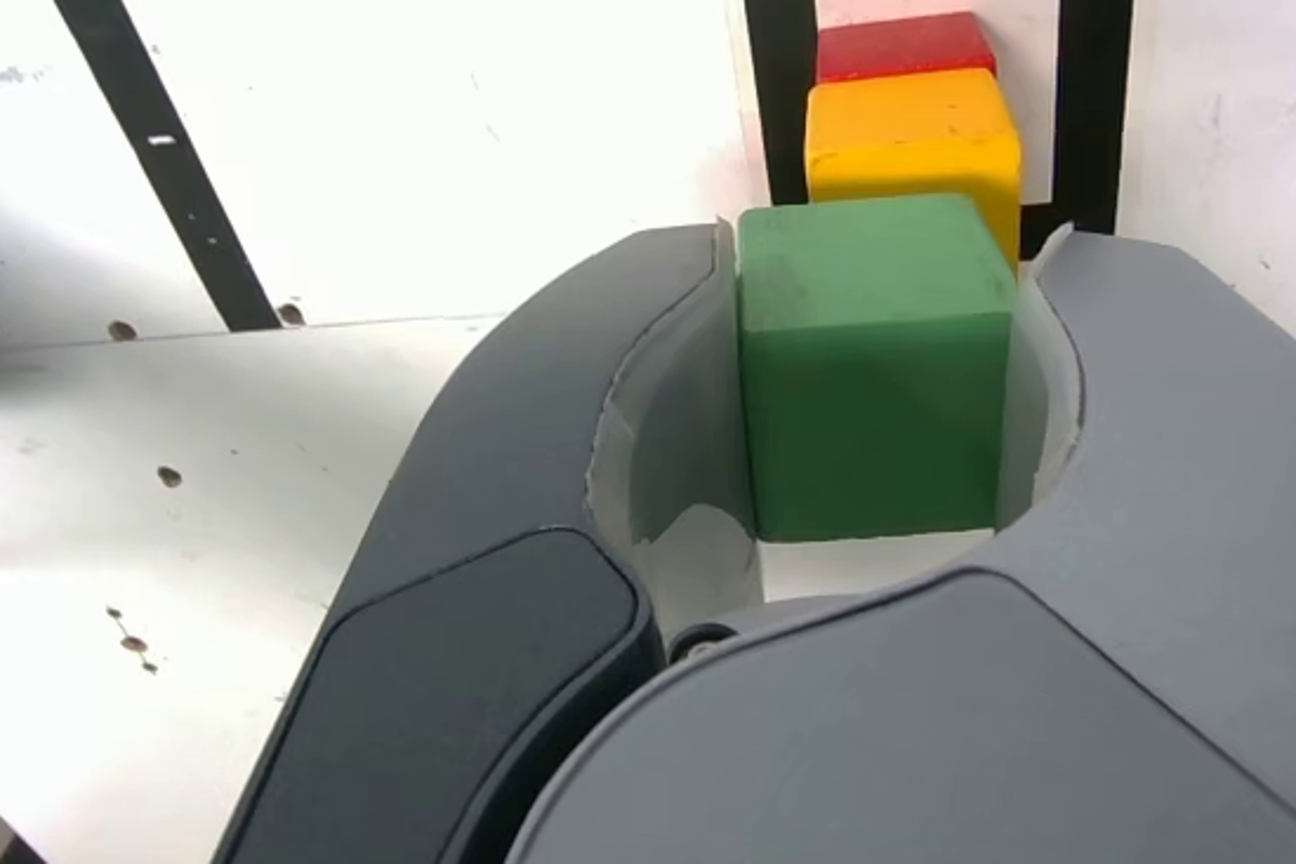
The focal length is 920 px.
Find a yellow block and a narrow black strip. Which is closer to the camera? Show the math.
Yellow block: pixel (920, 133), depth: about 17.7 cm
Narrow black strip: pixel (192, 203), depth: about 28.4 cm
Compare the depths: 17.7 < 28.4
Answer: yellow block
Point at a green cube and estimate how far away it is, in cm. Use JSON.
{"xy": [863, 420], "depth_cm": 12.4}
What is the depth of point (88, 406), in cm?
33.4
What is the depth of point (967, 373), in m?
0.12
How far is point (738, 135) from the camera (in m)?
0.26
